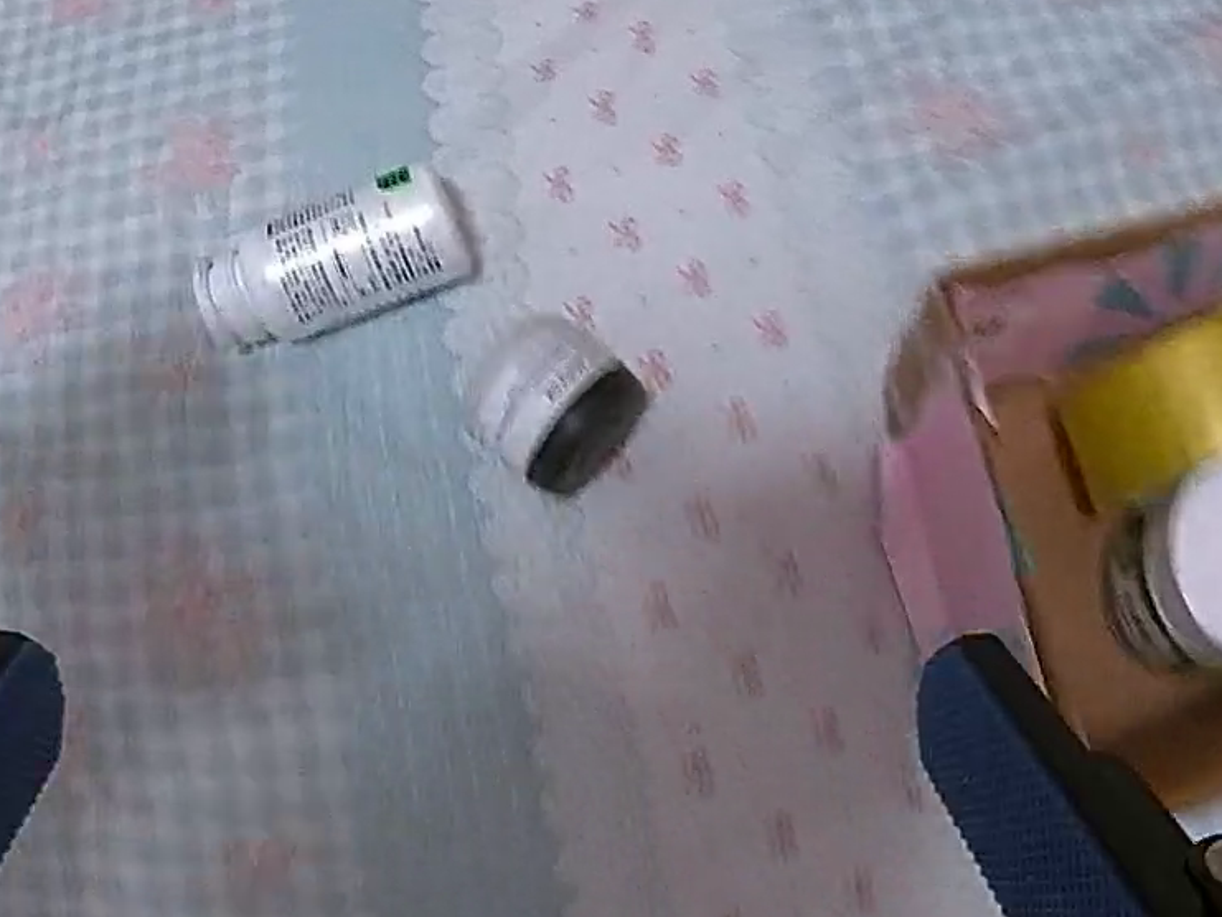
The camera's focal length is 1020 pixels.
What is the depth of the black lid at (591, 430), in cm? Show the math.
Actual span ≈ 5.1 cm
Opposite edges: (540, 488), (638, 379)
Apparent span = √((638 − 540)² + (488 − 379)²) = 147 px
Depth = focal length × actual span / apparent span = 1020 × 5.1 / 147 = 35.4 cm
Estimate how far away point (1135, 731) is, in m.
0.291
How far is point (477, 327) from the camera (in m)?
0.406
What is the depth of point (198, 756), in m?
0.356
